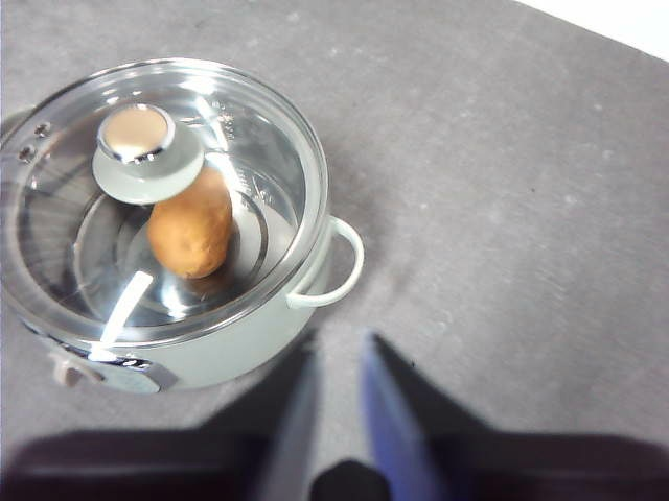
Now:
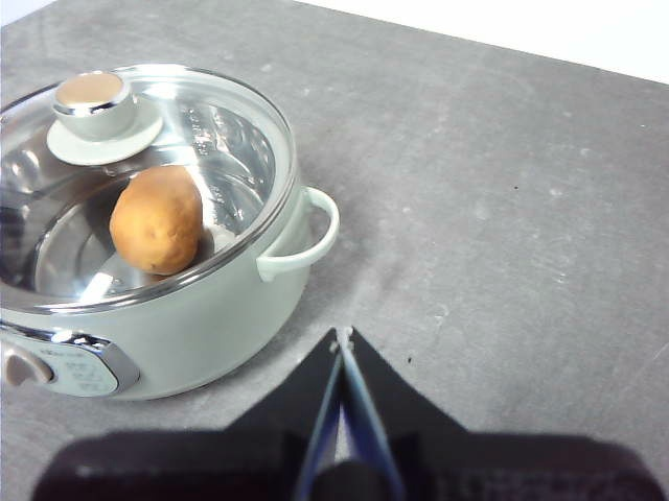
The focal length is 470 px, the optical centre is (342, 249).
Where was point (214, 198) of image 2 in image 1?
[242, 189]
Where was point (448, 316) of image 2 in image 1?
[451, 323]
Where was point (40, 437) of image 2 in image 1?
[87, 409]
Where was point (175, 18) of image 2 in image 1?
out of view
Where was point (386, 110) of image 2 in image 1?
[414, 84]
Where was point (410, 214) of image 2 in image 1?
[427, 212]
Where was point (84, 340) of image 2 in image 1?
[132, 363]
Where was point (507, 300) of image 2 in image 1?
[507, 311]
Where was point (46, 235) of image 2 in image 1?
[80, 226]
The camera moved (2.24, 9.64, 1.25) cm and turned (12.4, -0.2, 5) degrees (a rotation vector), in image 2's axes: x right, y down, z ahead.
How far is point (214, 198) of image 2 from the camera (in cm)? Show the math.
In image 1: (242, 189)
Lens distortion: small
Without the rotation = (242, 189) rotated by (-12.4, 0.2, -5) degrees = (244, 300)
Shift in y = 300 - 198 = 102 px
Pixels from centre = 300 - 249 = 51 px
Depth = (focal length · move down - pixels from centre · move ahead) / shift = (470 · 9.64 - 51 · 1.25) / 102 = (4530.8 - 63.75) / 102 = 4467.05 / 102 = 43.8 cm
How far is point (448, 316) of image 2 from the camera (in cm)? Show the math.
In image 1: (451, 323)
Lens distortion: small
Without the rotation = (451, 323) rotated by (-12.4, 0.2, -5) degrees = (470, 422)
Shift in y = 422 - 316 = 106 px
Pixels from centre = 422 - 249 = 173 px
Depth = (focal length · move down - pixels from centre · move ahead) / shift = (470 · 9.64 - 173 · 1.25) / 106 = (4530.8 - 216.25) / 106 = 4314.55 / 106 = 40.7 cm
